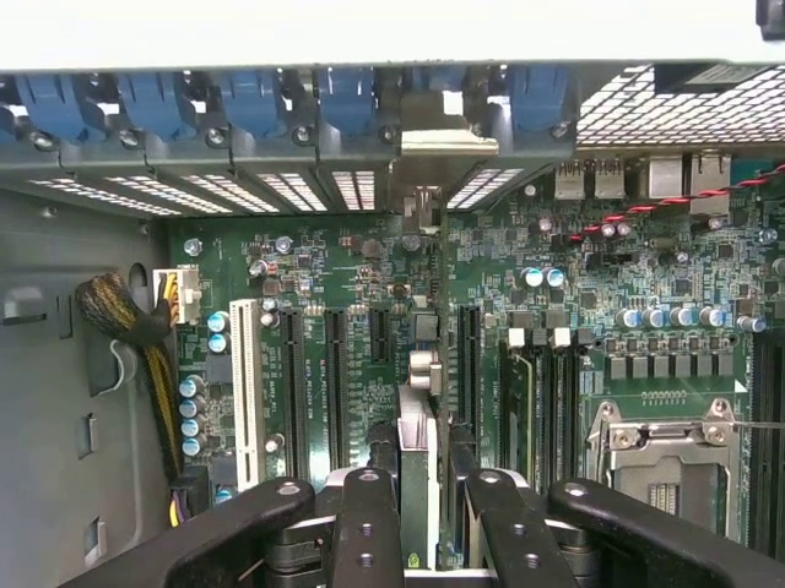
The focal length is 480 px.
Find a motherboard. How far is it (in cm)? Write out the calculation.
Location: (606, 331)
Opposite edges: (177, 340), (754, 363)
Span in the image = √((754 - 177)² + (363 - 340)²) = 577 px
Physical span ≈ 27.6 cm
Depth = focal length × physical span / span in the image = 480 × 27.6 / 577 = 23.0 cm
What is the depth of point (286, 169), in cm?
12.3
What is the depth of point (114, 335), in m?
0.157
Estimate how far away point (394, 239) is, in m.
0.224
